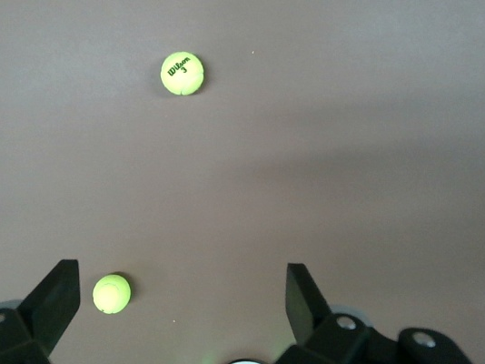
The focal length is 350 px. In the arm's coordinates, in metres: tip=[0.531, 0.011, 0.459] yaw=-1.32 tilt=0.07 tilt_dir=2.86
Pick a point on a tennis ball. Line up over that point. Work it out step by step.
Tennis ball: pixel (181, 73)
Spot straight below the gripper: (209, 144)
Error right in the picture ≈ -0.040 m
Error up in the picture ≈ 0.121 m
Picture right, in the arm's axes = (cos(yaw), sin(yaw)) = (cos(-1.32), sin(-1.32)) = (0.248, -0.969)
Picture up, in the arm's axes = (-sin(yaw), cos(yaw)) = (0.969, 0.248)
Move = error right × picture right + error up × picture up = -0.040 × (0.248, -0.969) + 0.121 × (0.969, 0.248) = (0.107, 0.069) m
New position = tip + move = (0.531, 0.011) + (0.107, 0.069) = (0.638, 0.080) m
Distance to move = √(0.107² + 0.069²) = 0.127 m
Lined up before moving (within 0.02 m)? 0.127 ≥ 0.02, so no
